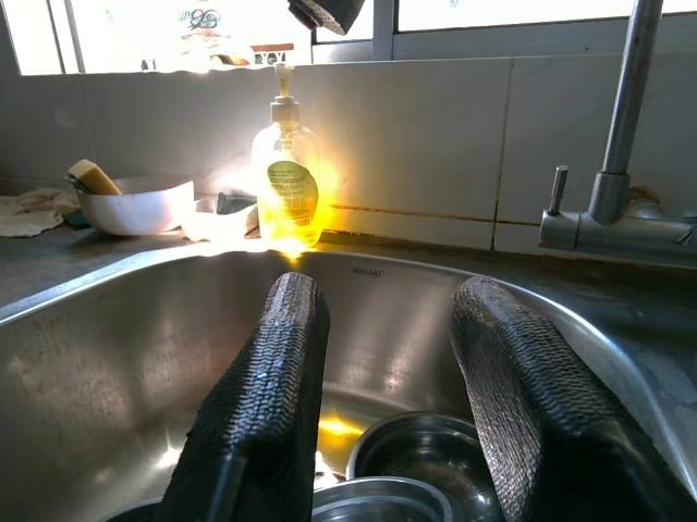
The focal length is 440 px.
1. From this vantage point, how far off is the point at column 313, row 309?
~8.6 cm
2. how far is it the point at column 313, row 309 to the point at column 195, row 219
~47.3 cm
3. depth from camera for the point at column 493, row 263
~44.3 cm
